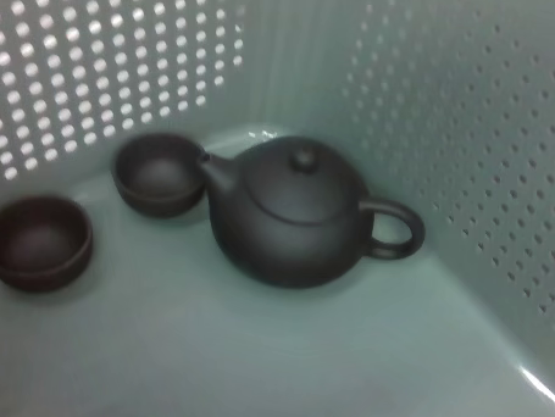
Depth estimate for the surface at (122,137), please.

37.4 cm

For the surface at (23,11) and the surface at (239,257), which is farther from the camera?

the surface at (239,257)

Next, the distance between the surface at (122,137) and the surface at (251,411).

14.9 cm

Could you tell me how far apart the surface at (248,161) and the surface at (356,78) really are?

7.0 cm

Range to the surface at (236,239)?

34.8 cm

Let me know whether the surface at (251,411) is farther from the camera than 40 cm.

no

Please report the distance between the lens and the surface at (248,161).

35.5 cm

